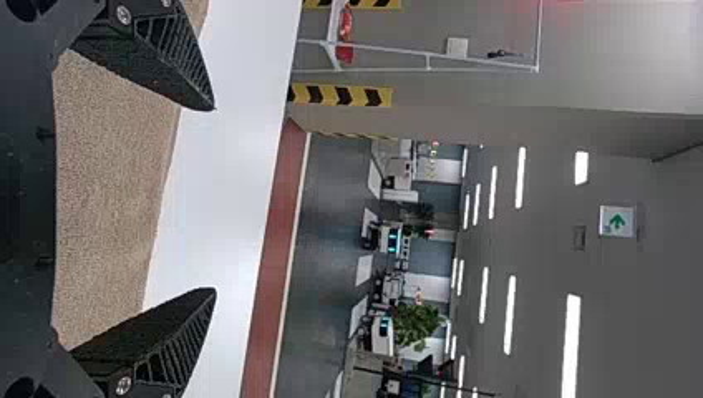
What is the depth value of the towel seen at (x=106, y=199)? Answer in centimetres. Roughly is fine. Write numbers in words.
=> Twenty-eight centimetres.
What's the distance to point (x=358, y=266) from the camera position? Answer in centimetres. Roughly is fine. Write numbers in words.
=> Six hundred sixty-four centimetres.
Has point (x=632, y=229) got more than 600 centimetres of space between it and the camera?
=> No.
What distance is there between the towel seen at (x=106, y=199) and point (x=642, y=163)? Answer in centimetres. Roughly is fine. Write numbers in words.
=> Three hundred forty-four centimetres.
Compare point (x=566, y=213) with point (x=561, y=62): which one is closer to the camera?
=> Point (x=561, y=62).
